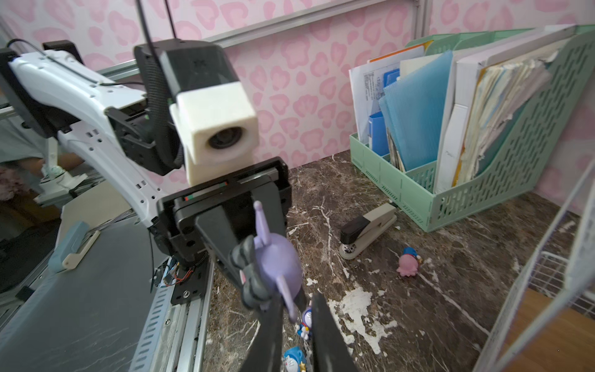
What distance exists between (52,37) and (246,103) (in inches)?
29.27

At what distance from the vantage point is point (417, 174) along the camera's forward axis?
448 millimetres

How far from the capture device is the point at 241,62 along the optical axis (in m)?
0.598

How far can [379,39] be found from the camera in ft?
2.077

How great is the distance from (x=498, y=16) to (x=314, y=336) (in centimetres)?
68.7

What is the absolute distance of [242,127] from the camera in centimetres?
10.0

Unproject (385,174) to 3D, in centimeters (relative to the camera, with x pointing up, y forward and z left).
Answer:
(2.6, 49.8, -21.7)

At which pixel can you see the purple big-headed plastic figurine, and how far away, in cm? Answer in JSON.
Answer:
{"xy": [276, 261], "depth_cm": 10.7}

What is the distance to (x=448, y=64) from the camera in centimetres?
38.8

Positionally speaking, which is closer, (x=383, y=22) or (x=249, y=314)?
(x=249, y=314)

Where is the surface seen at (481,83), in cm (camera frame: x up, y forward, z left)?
(14.1, 30.4, -27.2)

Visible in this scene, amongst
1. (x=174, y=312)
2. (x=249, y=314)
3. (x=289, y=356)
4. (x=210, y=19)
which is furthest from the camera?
(x=210, y=19)

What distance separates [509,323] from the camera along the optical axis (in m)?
0.220

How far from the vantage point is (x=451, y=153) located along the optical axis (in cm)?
40.1

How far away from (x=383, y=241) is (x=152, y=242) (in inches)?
24.30

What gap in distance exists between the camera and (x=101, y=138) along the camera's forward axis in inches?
13.76

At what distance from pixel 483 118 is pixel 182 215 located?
1.398 feet

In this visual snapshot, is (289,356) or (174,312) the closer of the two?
(289,356)
